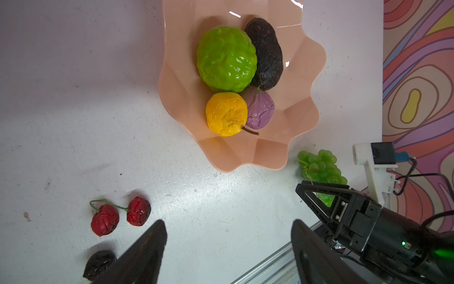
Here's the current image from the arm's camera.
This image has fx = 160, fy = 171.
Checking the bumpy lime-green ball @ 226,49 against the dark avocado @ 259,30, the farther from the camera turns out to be the dark avocado.
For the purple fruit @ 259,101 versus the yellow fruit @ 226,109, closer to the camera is the yellow fruit.
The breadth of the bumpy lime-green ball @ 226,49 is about 7 cm.
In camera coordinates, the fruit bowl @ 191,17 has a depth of 19 cm.
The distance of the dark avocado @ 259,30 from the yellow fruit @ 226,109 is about 12 cm.
